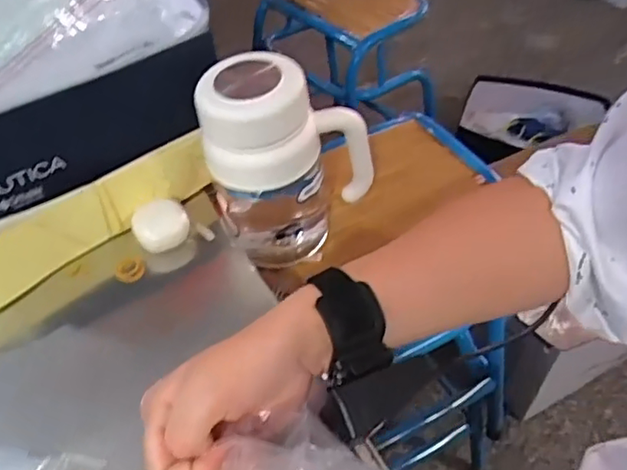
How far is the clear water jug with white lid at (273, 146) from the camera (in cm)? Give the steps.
Edge pixels: (275, 52), (275, 268)
Actual size: about 19.1 cm
Apparent size = 268 - 52 = 216 px
Focal length: about 590 px
Depth = focal length * actual size / apparent size = 590 * 19.1 / 216 = 52.2 cm
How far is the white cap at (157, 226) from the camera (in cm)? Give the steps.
Edge pixels: (131, 226), (191, 226)
Actual size: about 5.2 cm
Apparent size = 191 - 131 = 60 px
Depth = focal length * actual size / apparent size = 590 * 5.2 / 60 = 51.1 cm
